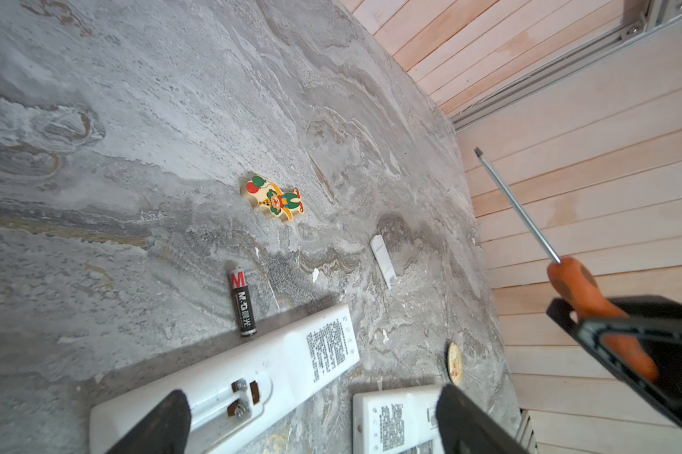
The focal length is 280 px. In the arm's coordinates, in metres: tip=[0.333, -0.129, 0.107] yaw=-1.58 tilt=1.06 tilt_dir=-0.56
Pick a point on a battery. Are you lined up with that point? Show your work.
Battery: at (242, 304)
Spot straight below the gripper: (208, 389)
Error right in the image ≈ 0.023 m
Error up in the image ≈ 0.046 m
Image right, in the arm's axes = (cos(yaw), sin(yaw)) = (cos(-1.58), sin(-1.58)) = (-0.009, -1.000)
Image up, in the arm's axes = (-sin(yaw), cos(yaw)) = (1.000, -0.009)
Move = error right × image right + error up × image up = 0.023 × (-0.009, -1.000) + 0.046 × (1.000, -0.009) = (0.046, -0.023) m
New position = tip + move = (0.333, -0.129) + (0.046, -0.023) = (0.379, -0.152) m
Distance to move = √(0.046² + (-0.023)²) = 0.051 m
Lined up (within 0.02 m)? 0.051 ≥ 0.02, so no
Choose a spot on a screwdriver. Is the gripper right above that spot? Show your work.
Screwdriver: at (571, 279)
Spot straight below the gripper: (208, 389)
Error right in the image ≈ 0.188 m
Error up in the image ≈ 0.062 m
Image right, in the arm's axes = (cos(yaw), sin(yaw)) = (cos(-1.58), sin(-1.58)) = (-0.009, -1.000)
Image up, in the arm's axes = (-sin(yaw), cos(yaw)) = (1.000, -0.009)
Move = error right × image right + error up × image up = 0.188 × (-0.009, -1.000) + 0.062 × (1.000, -0.009) = (0.060, -0.189) m
New position = tip + move = (0.333, -0.129) + (0.060, -0.189) = (0.393, -0.318) m
Distance to move = √(0.060² + (-0.189)²) = 0.198 m
Lined up (within 0.02 m)? 0.198 ≥ 0.02, so no
